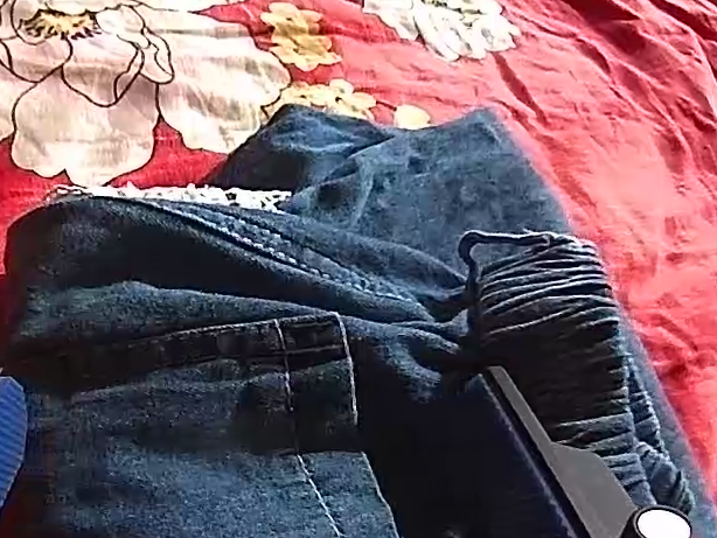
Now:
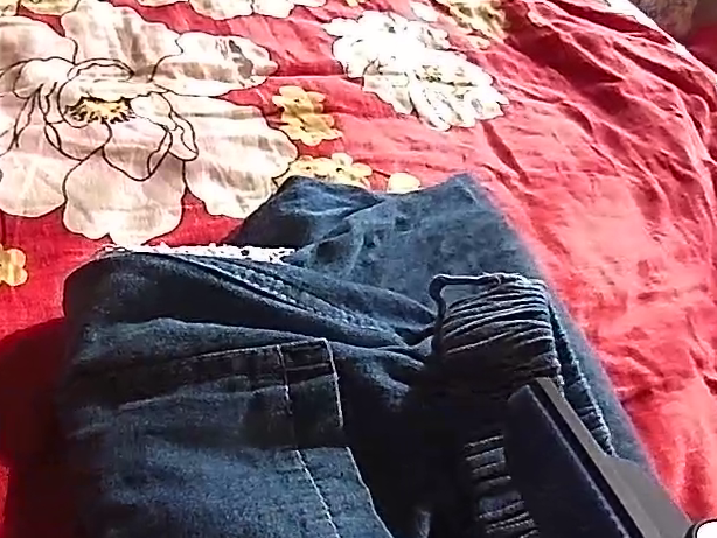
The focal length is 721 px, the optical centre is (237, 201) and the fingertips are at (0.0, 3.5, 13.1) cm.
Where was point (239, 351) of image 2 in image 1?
[227, 328]
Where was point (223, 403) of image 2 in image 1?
[206, 395]
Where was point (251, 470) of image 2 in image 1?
[241, 482]
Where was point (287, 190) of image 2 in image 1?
[281, 121]
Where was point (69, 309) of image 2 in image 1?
[12, 266]
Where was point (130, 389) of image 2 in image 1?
[86, 374]
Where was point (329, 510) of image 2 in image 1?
[342, 537]
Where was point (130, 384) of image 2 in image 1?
[86, 367]
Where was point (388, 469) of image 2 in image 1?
[413, 481]
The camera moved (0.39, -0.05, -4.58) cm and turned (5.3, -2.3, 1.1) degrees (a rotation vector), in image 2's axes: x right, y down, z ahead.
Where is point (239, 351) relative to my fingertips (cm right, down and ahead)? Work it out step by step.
In image 1: (227, 328)
Lens distortion: small
With the camera's turn undone = (227, 328) rotated by (-5.3, 2.3, -1.1) degrees = (259, 398)
Disparity in y = 398 - 351 = 47 px
Pixels from centre = 398 - 201 = 197 px
Depth = (focal length * move down - pixels from centre * move ahead) / disparity = (721 * (-0.05) - 197 * (-4.58)) / 47 = (-36.05 - (-902.26)) / 47 = 866.21 / 47 = 18.4 cm
Right of the camera = (x - centre x) * depth / focal length = (239 - 237) * 18.4 / 721 = 0.1 cm
Down from the camera = (y - centre y) * depth / focal length = (351 - 201) * 18.4 / 721 = 3.8 cm
Offset = (right, down, depth) - fingertips = (0.1, 3.8, 18.4) - (0.0, 3.5, 13.1) = (0.1, 0.3, 5.3) cm
Between the fingers? no
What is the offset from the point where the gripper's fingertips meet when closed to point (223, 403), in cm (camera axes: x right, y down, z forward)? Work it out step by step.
In image 1: (206, 395)
Lens distortion: small
With the camera's turn undone = (206, 395) rotated by (-5.3, 2.3, -1.1) degrees = (239, 469)
Disparity in y = 469 - 403 = 66 px
Pixels from centre = 469 - 201 = 268 px
Depth = (focal length * move down - pixels from centre * move ahead) / disparity = (721 * (-0.05) - 268 * (-4.58)) / 66 = (-36.05 - (-1227.44)) / 66 = 1191.39 / 66 = 18.1 cm
Right of the camera: about -0.4 cm
Down from the camera: about 5.2 cm
Offset = (right, down, depth) - fingertips = (-0.4, 5.2, 18.1) - (0.0, 3.5, 13.1) = (-0.4, 1.7, 5.0) cm
Between the fingers? no
